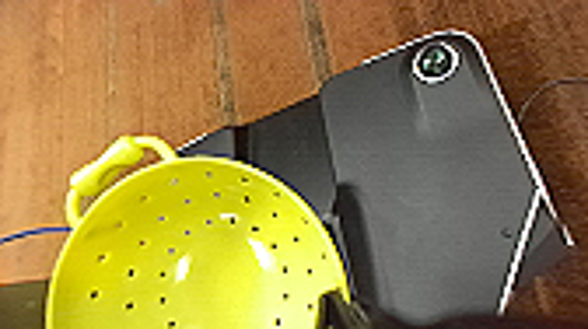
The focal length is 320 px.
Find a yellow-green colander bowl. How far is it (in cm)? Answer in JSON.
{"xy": [194, 257], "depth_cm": 16.5}
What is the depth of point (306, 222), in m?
0.153
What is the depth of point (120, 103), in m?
1.226
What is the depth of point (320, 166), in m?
0.524
